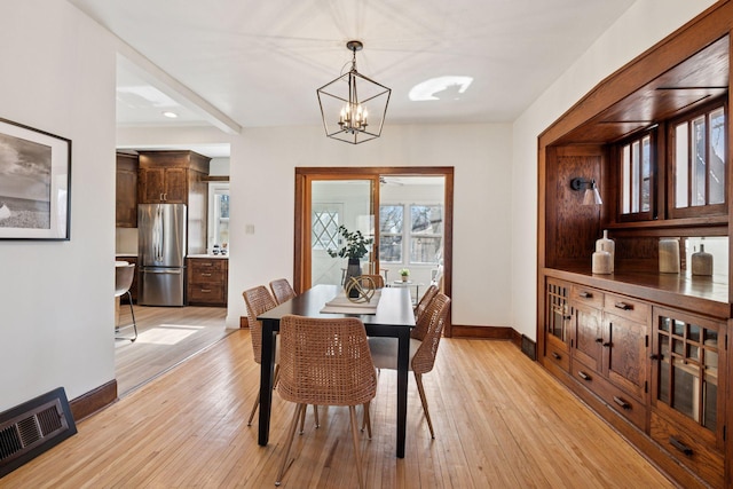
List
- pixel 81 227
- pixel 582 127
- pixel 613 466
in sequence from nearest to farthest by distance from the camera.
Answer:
1. pixel 613 466
2. pixel 81 227
3. pixel 582 127

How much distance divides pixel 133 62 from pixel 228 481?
9.84 feet

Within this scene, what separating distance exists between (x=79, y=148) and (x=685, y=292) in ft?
11.8

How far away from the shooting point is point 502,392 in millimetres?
3213

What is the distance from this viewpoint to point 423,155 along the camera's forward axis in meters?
5.08

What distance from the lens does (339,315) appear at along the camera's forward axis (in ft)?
7.75

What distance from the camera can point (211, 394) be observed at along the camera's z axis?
308cm

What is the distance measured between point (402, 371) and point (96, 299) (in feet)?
7.02

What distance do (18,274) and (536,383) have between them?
3679mm

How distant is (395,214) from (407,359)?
6318mm

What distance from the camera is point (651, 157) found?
10.7 ft

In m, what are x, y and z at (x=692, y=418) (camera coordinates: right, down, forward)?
(1.57, 0.84, 1.96)

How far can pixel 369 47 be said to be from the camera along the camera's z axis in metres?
3.03

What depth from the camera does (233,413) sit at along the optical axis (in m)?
2.75

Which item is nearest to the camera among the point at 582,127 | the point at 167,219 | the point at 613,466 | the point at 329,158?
the point at 613,466

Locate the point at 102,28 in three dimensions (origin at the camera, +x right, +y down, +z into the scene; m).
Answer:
(-1.79, -1.46, 2.75)

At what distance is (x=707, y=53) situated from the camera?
6.28ft

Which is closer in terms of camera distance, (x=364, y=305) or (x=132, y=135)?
(x=364, y=305)

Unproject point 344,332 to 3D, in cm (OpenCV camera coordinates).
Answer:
(-10, 40, 184)

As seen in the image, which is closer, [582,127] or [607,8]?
[607,8]

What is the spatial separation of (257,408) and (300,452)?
60cm

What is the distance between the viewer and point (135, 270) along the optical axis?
22.1ft

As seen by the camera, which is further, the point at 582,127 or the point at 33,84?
the point at 582,127
